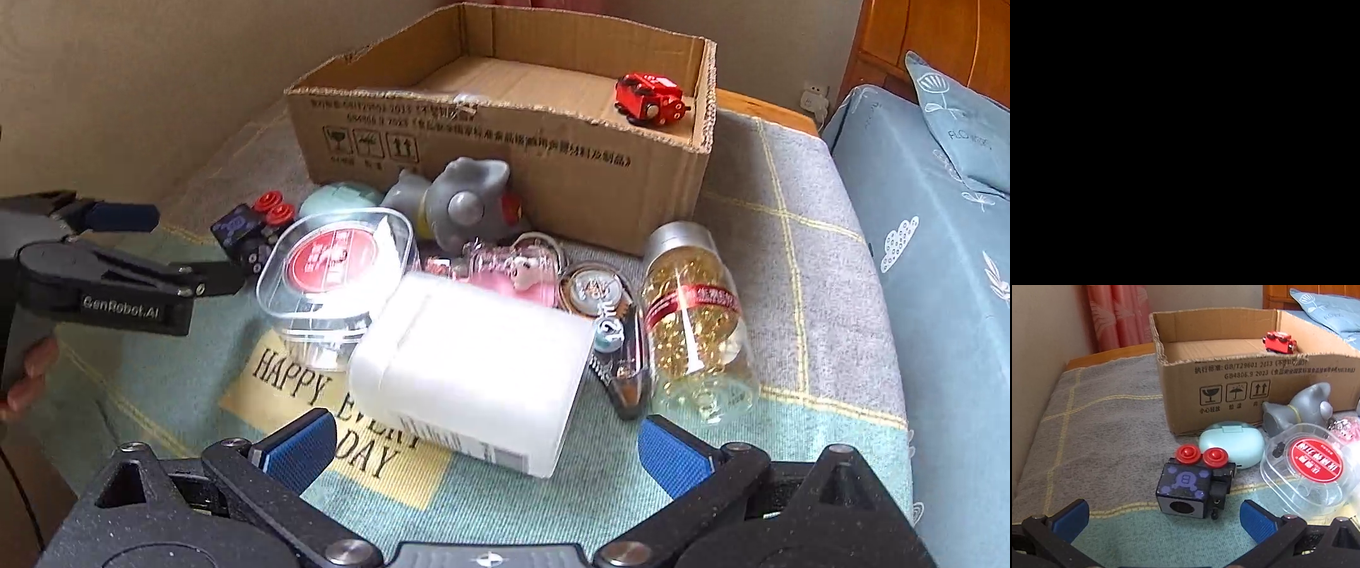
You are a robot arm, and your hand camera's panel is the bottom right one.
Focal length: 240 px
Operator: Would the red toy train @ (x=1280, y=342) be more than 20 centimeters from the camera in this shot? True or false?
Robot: True
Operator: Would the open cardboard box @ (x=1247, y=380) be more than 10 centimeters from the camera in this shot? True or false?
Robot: True
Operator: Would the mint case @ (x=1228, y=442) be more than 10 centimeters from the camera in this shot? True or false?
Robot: True
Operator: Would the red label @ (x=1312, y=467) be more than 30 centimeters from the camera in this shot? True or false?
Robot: False
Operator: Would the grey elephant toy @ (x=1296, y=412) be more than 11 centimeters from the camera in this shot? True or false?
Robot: True
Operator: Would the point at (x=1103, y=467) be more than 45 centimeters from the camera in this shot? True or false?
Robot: False
